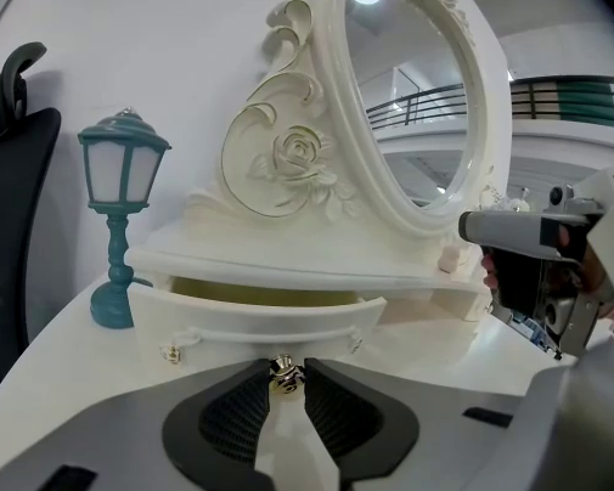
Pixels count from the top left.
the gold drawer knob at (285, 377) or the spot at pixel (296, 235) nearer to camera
gold drawer knob at (285, 377)
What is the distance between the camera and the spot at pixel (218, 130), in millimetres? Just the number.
173
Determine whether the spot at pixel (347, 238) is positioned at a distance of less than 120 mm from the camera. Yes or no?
No.
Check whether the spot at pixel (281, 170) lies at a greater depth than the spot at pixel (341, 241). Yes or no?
No.
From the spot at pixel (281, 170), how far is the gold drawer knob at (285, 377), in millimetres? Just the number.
199
